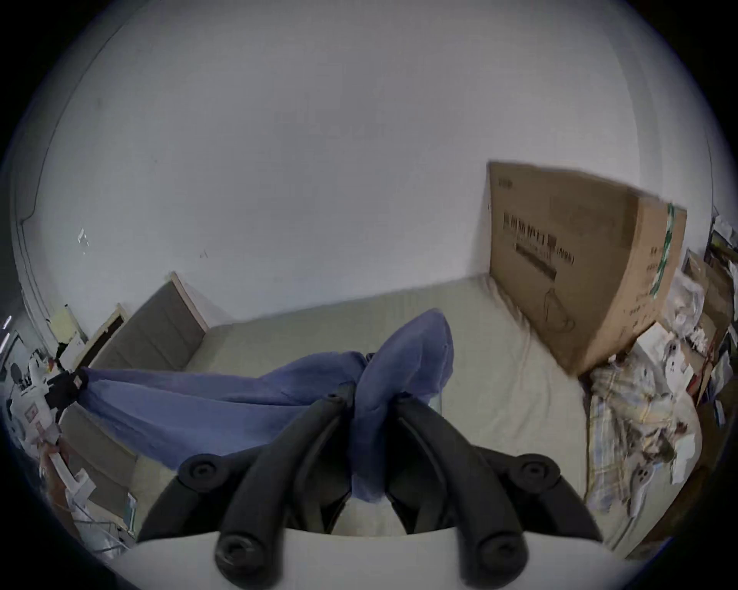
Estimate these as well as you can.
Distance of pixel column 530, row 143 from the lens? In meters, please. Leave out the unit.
0.575

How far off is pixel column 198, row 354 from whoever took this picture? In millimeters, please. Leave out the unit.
826

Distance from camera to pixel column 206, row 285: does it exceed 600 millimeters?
yep

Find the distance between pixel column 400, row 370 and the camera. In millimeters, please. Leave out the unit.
95

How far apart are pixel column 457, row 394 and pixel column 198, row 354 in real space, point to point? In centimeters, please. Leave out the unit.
110.2

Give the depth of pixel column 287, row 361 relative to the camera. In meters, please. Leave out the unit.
0.694

